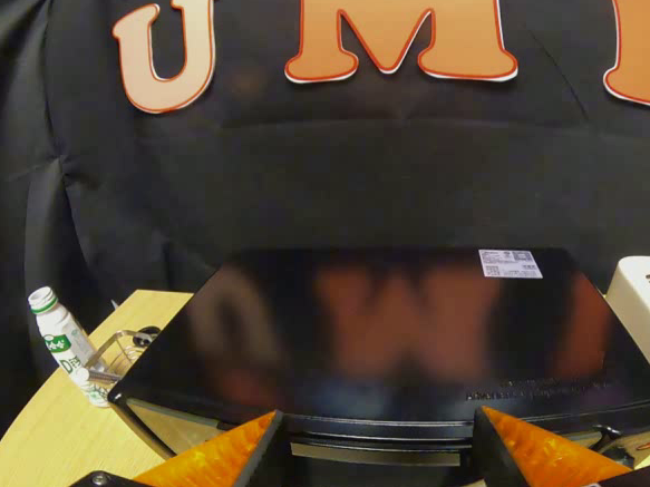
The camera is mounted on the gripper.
- Compared with the bar-shaped handle at (377, 455), is the oven at (388, 342) farther from the camera?
a. No
b. Yes
- b
- Say how far the oven at (388, 342) is from the surface at (628, 380).
a. 77 mm
b. 129 mm
c. 45 mm
- b
- Which is more close to camera, the surface at (535, 214) or the surface at (361, 381)?
a. the surface at (535, 214)
b. the surface at (361, 381)
- b
- How much further away from here is the surface at (87, 122) than the surface at (628, 380)?
a. 568 mm
b. 1246 mm
c. 118 mm
d. 259 mm
- a
- distance the surface at (535, 214) and the bar-shaped handle at (377, 455)
a. 1105 mm
b. 248 mm
c. 523 mm
d. 117 mm
- c
